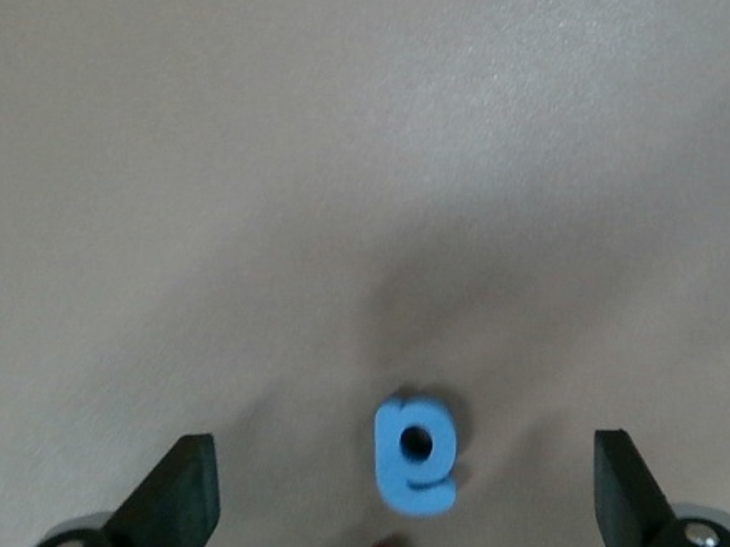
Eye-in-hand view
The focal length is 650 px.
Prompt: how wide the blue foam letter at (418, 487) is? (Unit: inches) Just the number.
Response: 0.9

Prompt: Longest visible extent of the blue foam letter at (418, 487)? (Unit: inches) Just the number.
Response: 1.4

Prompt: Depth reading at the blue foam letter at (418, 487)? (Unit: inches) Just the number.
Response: 7.5

